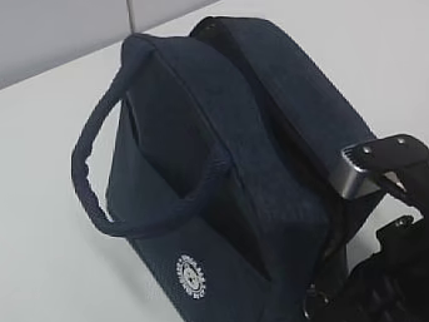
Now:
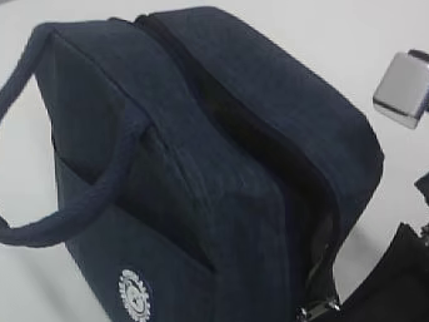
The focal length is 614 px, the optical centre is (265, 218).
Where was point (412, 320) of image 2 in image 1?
moved
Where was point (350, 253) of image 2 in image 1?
hidden
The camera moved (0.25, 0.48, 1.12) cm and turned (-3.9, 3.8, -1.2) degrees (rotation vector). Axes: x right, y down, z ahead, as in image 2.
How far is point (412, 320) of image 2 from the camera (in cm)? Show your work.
Match in image 1: it moved, so can't triangulate
Estimated depth ≈ 31.5 cm
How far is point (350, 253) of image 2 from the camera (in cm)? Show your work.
Match in image 1: hidden, so can't triangulate
Estimated depth ≈ 52.3 cm
